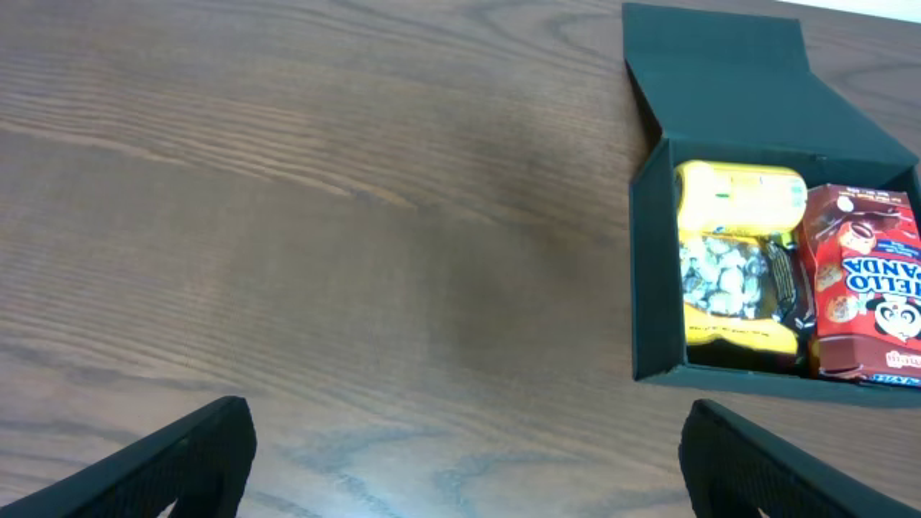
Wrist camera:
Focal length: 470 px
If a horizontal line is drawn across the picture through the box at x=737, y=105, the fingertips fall below it.
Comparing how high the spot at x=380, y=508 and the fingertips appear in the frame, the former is lower.
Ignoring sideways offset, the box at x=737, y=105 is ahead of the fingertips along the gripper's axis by 36.7 centimetres.
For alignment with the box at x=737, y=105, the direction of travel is right.
